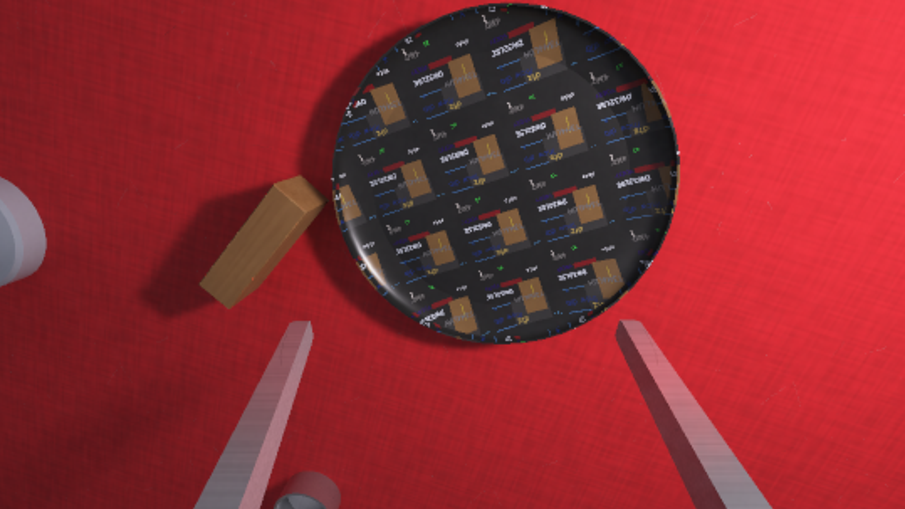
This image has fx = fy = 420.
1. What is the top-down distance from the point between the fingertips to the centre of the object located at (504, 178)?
2.9 cm
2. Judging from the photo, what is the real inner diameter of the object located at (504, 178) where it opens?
20.9 cm
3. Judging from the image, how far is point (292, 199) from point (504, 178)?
13.4 cm
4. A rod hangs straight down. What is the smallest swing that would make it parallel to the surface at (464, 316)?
63 deg
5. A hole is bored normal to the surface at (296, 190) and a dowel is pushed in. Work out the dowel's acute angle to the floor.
1 deg
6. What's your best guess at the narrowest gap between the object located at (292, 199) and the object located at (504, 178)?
1.0 cm
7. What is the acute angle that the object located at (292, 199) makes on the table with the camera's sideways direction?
48 deg
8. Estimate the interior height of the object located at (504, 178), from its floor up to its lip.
1.5 cm
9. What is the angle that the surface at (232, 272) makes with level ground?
0 deg
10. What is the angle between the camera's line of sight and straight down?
19 deg
